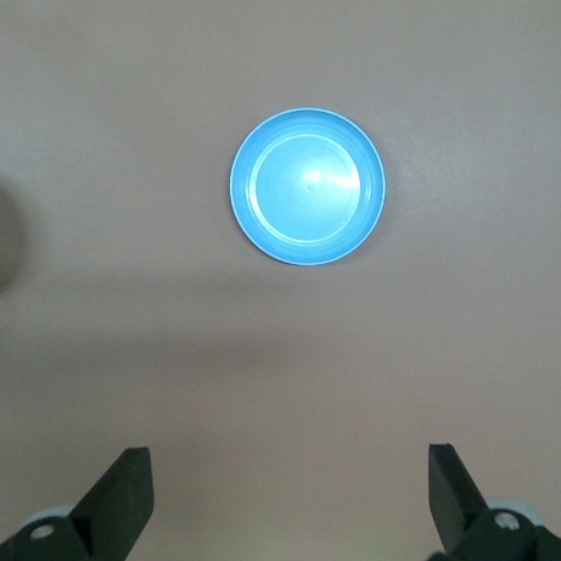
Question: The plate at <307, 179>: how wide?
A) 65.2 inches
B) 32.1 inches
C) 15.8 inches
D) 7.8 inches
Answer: D)

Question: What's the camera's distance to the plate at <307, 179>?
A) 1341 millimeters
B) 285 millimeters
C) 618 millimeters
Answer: C)

